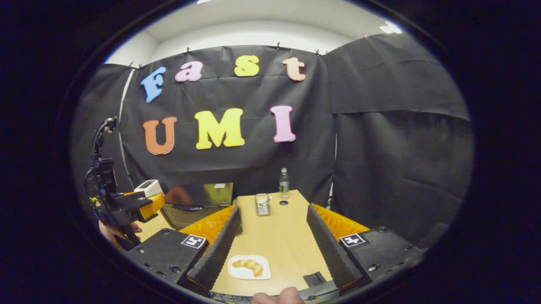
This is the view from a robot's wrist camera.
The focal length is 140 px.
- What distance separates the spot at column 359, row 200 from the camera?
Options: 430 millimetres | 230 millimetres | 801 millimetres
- 801 millimetres
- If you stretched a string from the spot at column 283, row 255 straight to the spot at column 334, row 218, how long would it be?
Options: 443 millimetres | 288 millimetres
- 443 millimetres
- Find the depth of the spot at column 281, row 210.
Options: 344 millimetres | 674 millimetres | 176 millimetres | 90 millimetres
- 674 millimetres
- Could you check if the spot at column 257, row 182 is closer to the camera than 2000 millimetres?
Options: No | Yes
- Yes
